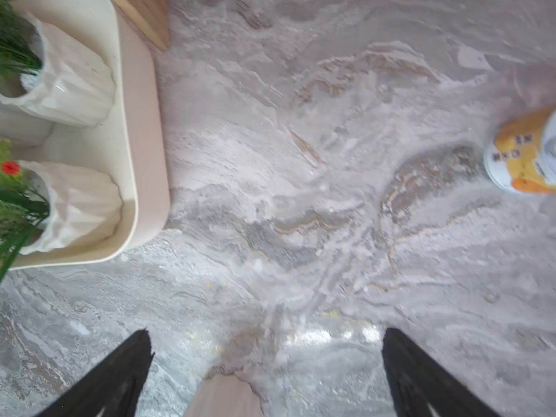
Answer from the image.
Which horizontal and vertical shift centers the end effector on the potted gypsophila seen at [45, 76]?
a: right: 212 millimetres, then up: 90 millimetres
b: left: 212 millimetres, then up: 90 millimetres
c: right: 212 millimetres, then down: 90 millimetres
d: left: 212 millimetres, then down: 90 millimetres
b
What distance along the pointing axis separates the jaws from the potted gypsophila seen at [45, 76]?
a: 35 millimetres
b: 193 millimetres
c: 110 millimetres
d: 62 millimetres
b
